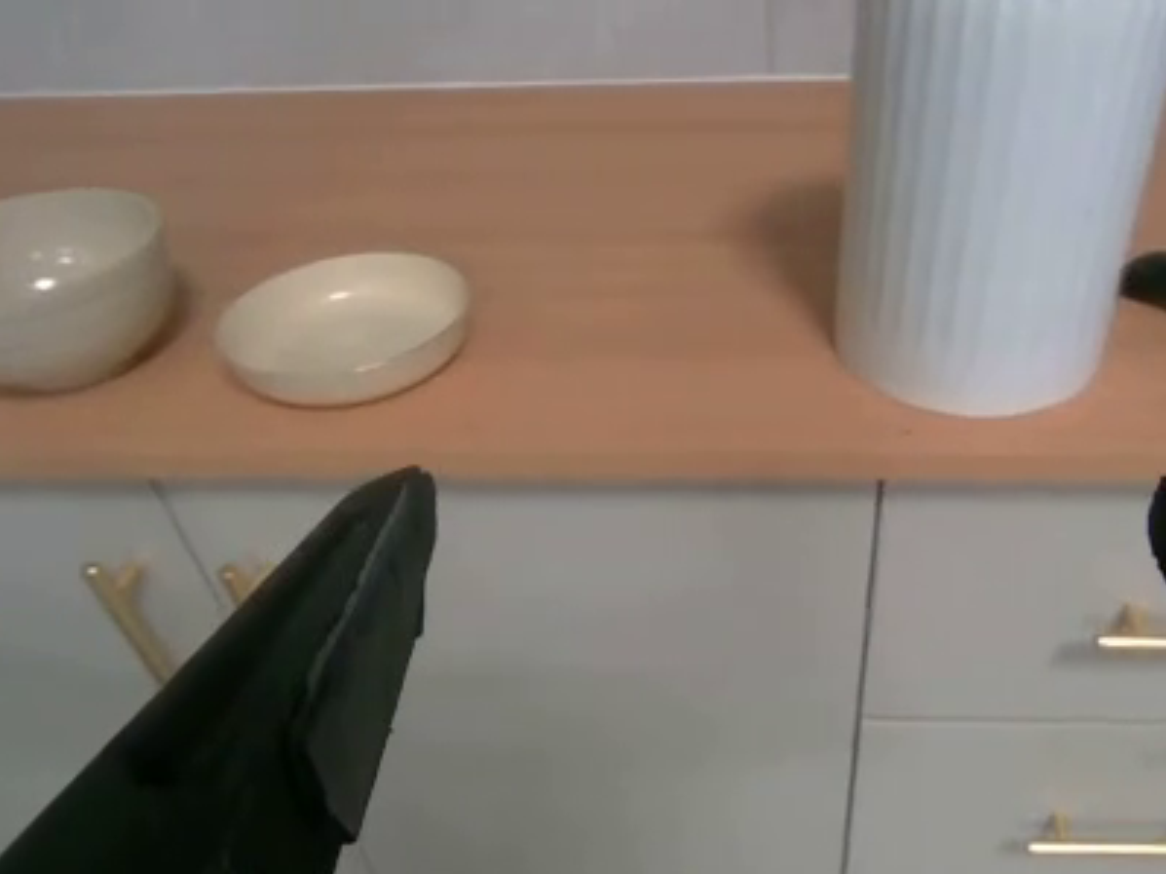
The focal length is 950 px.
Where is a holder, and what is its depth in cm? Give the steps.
Pixel: (1006, 191)
Opposite edges: (846, 193), (1134, 212)
Apparent size = √((1134 − 846)² + (212 − 193)²) = 289 px
Real size ≈ 12.7 cm
Distance = focal length × real size / apparent size = 950 × 12.7 / 289 = 41.7 cm
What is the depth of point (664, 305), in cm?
55.3
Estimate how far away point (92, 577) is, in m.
0.536
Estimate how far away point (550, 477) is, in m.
0.463
